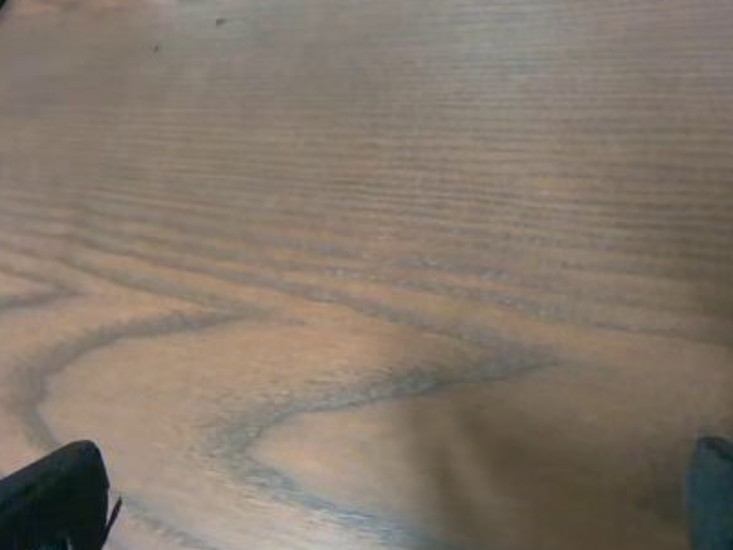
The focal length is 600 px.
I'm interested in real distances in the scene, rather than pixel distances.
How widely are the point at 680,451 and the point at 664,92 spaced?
0.13 metres

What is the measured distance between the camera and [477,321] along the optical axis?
0.20 meters

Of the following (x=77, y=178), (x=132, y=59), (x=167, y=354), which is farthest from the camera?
(x=132, y=59)

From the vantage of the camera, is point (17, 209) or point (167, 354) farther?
point (17, 209)

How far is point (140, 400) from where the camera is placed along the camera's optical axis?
219 mm

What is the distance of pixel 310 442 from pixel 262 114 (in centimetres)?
15.2

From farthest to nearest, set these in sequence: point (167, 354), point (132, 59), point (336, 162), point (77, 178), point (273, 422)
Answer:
point (132, 59), point (77, 178), point (336, 162), point (167, 354), point (273, 422)

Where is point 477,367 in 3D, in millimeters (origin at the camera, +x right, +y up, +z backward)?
(35, -30, -189)

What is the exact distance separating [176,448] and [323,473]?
0.179 ft

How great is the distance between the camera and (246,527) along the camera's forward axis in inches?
7.35

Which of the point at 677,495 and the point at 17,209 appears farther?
the point at 17,209

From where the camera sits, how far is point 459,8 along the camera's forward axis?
0.880 ft

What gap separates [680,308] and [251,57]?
22.3 cm

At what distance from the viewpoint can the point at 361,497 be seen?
181 millimetres

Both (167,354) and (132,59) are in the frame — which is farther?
(132,59)

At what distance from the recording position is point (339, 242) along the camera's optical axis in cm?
22.6

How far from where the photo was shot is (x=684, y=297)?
181 millimetres

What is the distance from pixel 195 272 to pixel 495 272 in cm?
11.8

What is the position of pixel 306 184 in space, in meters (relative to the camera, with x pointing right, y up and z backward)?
(-0.024, 0.037, -0.244)

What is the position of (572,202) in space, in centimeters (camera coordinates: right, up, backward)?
(7.3, 2.5, -20.7)

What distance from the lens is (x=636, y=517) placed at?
15.7 centimetres

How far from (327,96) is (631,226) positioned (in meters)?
0.14

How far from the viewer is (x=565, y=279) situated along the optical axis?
19.4 centimetres
